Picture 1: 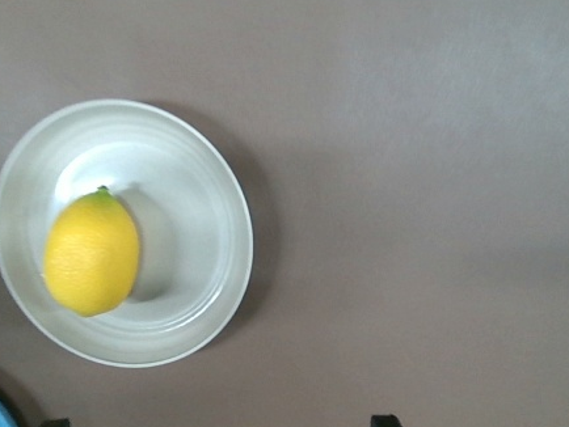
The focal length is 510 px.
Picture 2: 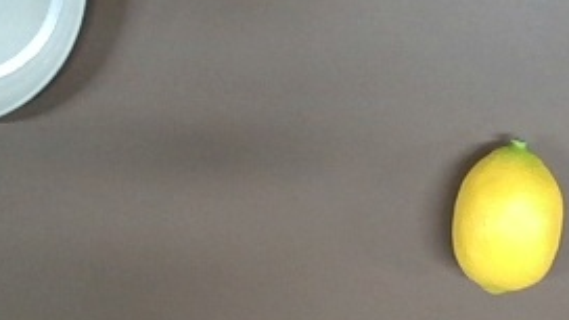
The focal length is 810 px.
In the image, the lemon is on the right.
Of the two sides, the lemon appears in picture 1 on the left.
